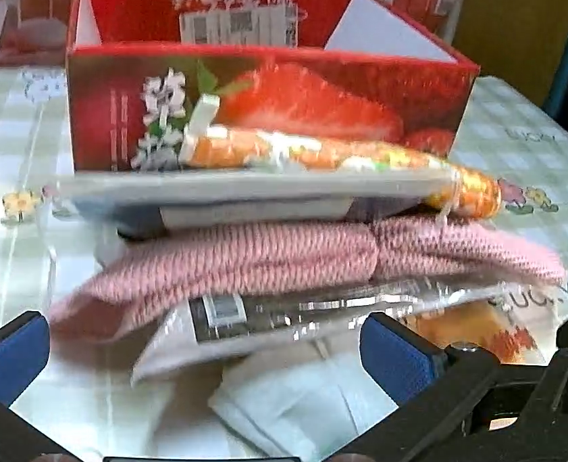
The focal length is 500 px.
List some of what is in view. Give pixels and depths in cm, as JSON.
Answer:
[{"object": "white pouch", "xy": [294, 401], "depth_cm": 23.4}]

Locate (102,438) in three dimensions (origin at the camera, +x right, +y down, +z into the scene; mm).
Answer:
(-86, 104, 224)

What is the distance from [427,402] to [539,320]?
319 millimetres

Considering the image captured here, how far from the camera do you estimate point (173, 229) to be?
248 millimetres

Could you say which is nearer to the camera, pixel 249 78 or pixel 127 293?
pixel 127 293

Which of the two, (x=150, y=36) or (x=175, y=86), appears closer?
(x=175, y=86)

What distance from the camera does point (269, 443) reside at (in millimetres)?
233

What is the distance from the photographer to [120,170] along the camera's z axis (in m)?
0.324

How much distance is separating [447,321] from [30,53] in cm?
58.3

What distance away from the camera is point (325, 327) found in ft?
0.811

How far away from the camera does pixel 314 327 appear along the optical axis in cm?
24.5

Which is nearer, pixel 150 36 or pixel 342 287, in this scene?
pixel 342 287

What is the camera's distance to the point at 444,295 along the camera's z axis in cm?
28.1

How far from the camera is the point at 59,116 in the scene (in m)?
0.432

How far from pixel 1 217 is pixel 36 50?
355 mm

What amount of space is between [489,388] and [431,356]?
2.0 cm

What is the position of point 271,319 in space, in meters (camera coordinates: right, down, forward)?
(-0.006, 0.042, 0.238)

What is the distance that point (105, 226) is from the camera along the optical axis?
0.335 meters
